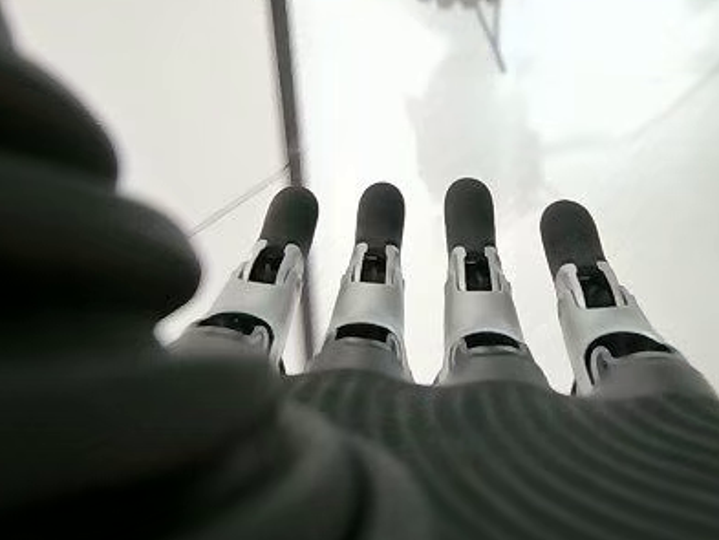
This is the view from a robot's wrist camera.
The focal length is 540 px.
Relative to the camera, the surface at (x=531, y=112) sits at a depth of 21 inches.
Relative to the camera, the surface at (x=617, y=132) sits at a depth of 21 inches.
Relative to the camera, the surface at (x=685, y=75) sits at a depth of 19 inches.
Relative to the camera, the surface at (x=686, y=266) sits at a depth of 22 inches.
